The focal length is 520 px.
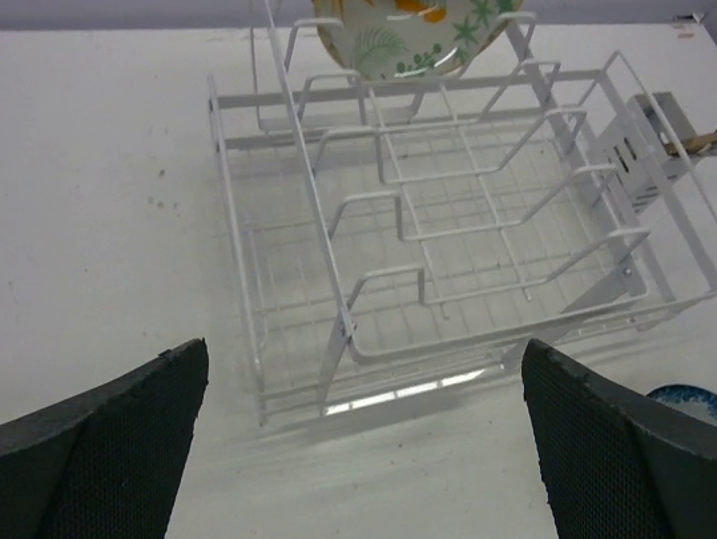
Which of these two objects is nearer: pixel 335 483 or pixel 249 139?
pixel 335 483

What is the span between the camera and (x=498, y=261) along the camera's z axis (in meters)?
0.536

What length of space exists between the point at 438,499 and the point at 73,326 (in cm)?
34.4

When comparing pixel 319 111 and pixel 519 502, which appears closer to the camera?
pixel 519 502

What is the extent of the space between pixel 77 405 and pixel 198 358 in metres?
0.047

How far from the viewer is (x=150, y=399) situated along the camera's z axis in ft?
0.377

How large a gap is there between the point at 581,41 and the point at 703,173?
247mm

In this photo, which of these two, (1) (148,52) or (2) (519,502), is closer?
(2) (519,502)

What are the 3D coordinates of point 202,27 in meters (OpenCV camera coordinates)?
(-0.188, -0.293, 0.648)

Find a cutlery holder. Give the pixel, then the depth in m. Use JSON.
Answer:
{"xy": [645, 155], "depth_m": 0.495}

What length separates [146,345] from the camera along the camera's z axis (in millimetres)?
455

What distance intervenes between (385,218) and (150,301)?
0.784ft

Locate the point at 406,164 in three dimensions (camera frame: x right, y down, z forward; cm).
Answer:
(5.4, -11.6, 57.9)

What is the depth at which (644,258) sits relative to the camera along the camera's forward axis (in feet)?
1.833

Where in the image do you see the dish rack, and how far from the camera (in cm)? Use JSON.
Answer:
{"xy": [345, 321], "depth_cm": 22.4}

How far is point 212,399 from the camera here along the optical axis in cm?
43.8

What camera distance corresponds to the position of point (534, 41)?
703 mm

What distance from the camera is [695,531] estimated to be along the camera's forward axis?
6.9 centimetres

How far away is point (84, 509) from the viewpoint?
0.088 metres
